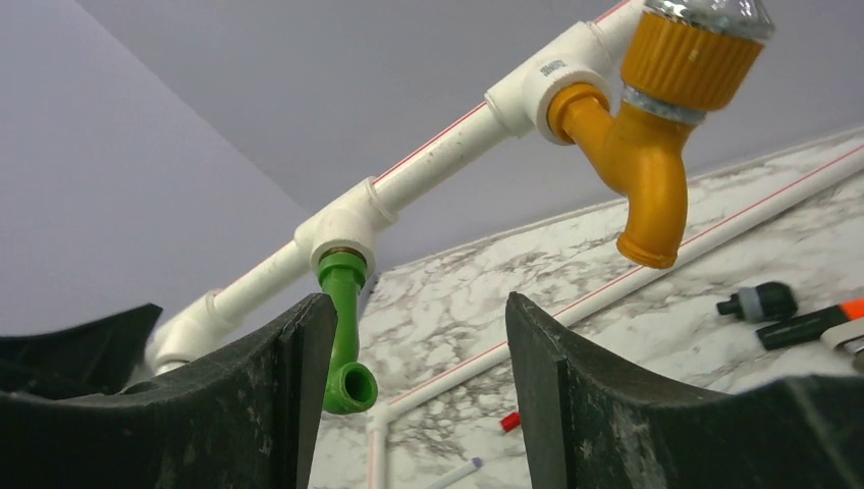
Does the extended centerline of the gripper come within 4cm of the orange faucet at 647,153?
no
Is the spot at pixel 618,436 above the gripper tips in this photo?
no
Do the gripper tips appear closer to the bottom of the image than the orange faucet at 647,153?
yes
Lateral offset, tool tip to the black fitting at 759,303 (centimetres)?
right: 33.3cm
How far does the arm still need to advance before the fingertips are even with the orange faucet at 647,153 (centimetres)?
approx. 3.8cm
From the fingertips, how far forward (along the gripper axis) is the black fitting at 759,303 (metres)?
approx. 0.158m
